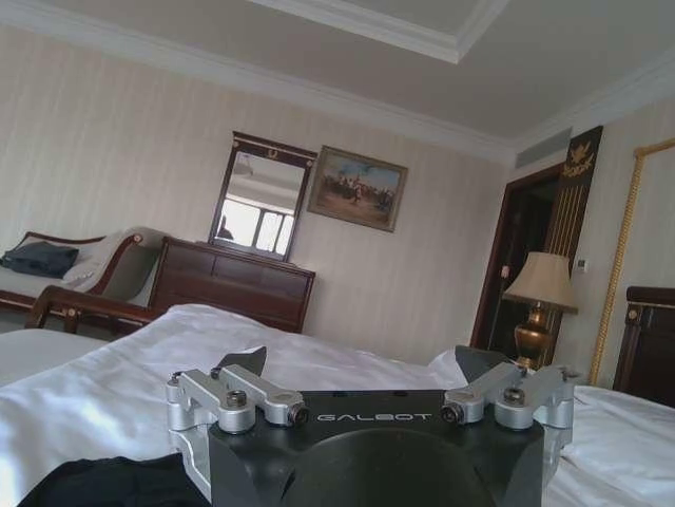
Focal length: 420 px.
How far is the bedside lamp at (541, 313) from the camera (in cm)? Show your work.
Real size ≈ 56.9 cm
Edges: (531, 253), (547, 346)
Size in pixels = √((547 - 531)² + (346 - 253)²) = 94 px
Depth = focal length · real size / size in pixels = 420 · 56.9 / 94 = 254.2 cm
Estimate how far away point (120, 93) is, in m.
3.51
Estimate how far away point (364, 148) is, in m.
3.75
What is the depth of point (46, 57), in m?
3.44
